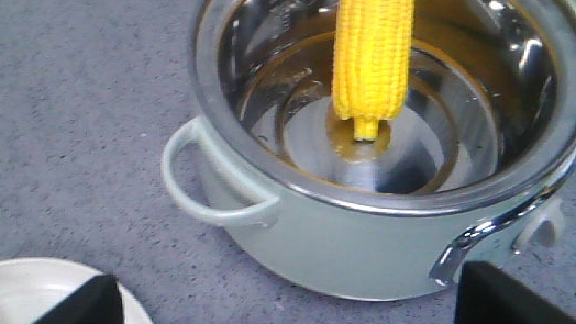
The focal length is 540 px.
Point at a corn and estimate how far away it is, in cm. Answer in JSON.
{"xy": [375, 9], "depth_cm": 35.8}
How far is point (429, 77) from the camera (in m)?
0.429
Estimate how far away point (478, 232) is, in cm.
28.2
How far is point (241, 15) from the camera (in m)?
0.362
